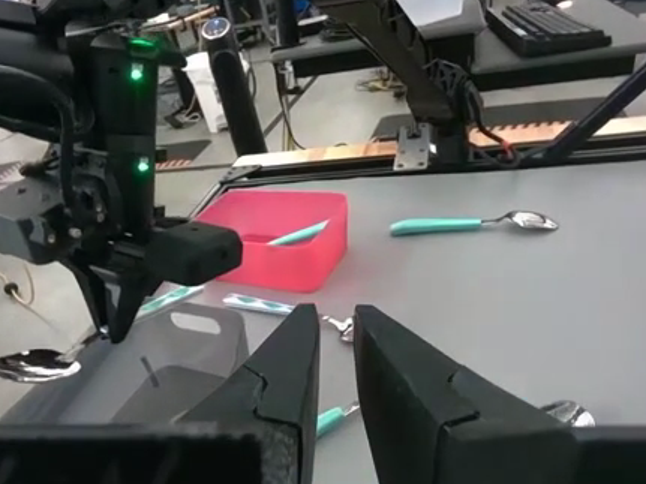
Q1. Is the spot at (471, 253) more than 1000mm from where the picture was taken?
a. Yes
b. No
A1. b

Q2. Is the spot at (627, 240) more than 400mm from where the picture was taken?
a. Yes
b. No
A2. a

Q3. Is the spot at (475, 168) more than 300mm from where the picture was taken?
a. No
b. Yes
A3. b

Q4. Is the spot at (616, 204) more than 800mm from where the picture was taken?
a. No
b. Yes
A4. a

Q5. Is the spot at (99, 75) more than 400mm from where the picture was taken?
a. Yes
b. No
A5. b

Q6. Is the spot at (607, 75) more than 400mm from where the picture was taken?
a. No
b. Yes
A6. b

